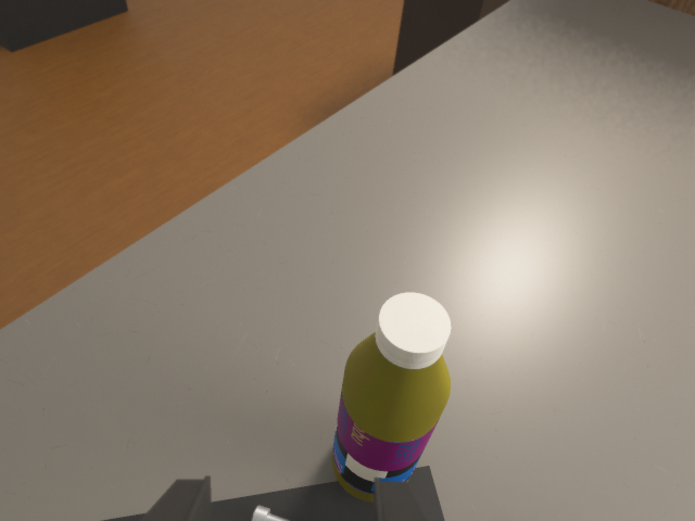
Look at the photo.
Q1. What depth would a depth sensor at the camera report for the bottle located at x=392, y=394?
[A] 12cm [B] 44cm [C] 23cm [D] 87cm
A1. C

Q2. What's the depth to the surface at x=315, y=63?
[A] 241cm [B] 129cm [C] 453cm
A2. A

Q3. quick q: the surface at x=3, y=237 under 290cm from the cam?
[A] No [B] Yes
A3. B

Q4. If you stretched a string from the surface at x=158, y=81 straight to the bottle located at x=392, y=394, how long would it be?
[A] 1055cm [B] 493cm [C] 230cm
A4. C

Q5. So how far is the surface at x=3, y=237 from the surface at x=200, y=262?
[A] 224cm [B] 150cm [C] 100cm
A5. B

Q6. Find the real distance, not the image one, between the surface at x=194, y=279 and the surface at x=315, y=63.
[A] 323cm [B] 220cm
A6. B

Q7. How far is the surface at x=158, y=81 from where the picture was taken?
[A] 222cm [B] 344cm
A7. A

